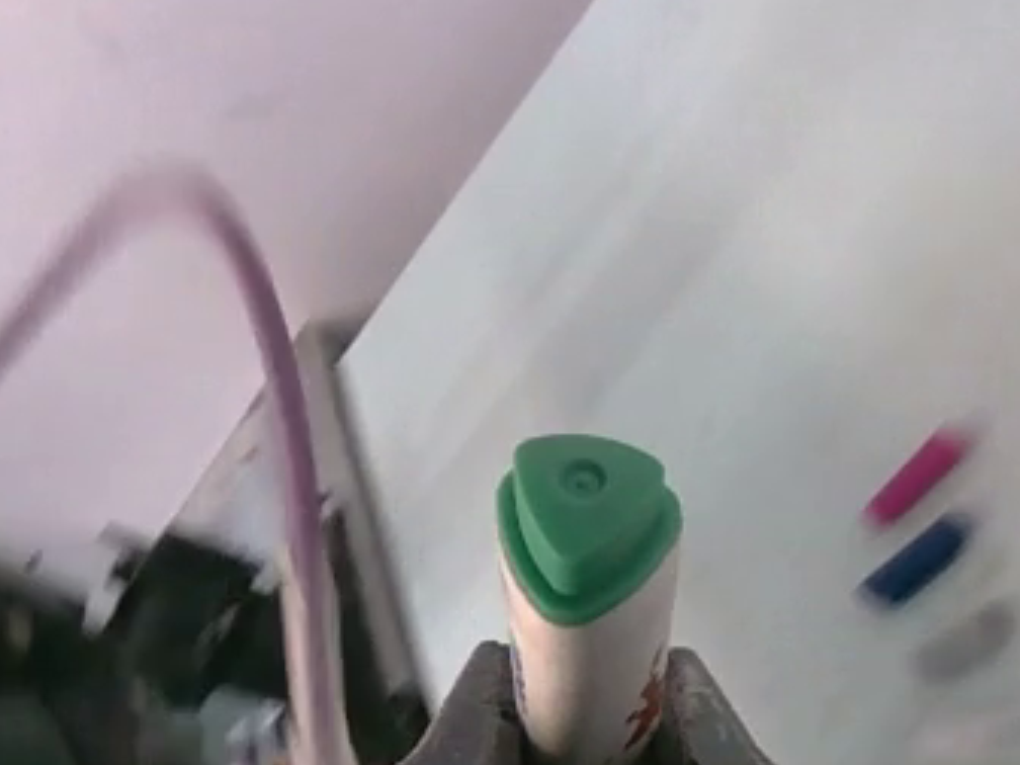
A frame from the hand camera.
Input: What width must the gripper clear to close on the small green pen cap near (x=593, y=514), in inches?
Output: Width-wise, the small green pen cap near (x=593, y=514) comes in at 0.6 in.
